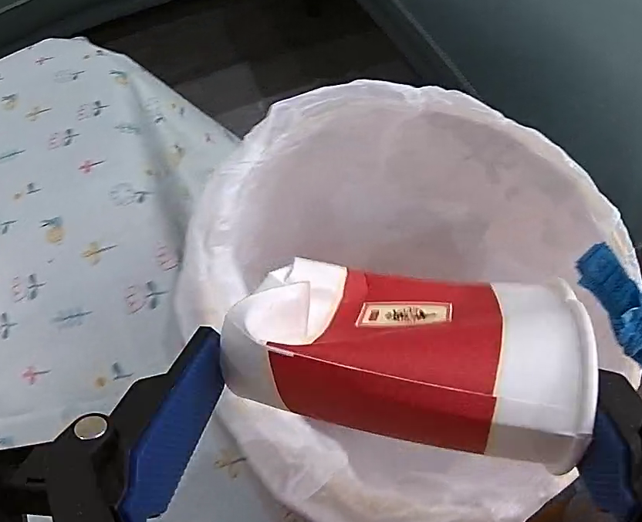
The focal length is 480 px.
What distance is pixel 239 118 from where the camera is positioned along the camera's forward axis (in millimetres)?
865

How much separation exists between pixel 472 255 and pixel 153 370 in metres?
0.265

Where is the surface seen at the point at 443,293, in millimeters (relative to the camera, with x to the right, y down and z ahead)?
(29, 8, 111)

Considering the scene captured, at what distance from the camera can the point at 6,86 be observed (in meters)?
0.306

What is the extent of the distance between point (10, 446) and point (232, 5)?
104.2cm

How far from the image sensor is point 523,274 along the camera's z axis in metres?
0.339

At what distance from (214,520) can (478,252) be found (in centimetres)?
28.2

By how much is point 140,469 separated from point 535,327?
8.5 centimetres

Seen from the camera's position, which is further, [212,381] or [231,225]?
[231,225]

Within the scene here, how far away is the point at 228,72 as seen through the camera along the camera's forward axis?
0.906 metres

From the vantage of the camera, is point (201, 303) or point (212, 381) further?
point (201, 303)

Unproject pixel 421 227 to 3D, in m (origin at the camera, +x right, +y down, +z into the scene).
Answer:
(0.083, -0.027, 0.386)

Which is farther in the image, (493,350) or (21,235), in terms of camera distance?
(21,235)

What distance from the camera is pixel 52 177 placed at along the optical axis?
272mm

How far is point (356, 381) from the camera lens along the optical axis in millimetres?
97

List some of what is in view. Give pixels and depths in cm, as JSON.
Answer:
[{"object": "table", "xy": [63, 191], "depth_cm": 26.8}, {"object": "bin", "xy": [450, 191], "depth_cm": 34.4}]

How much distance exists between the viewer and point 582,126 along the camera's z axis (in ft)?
1.394

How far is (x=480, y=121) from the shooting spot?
0.920ft
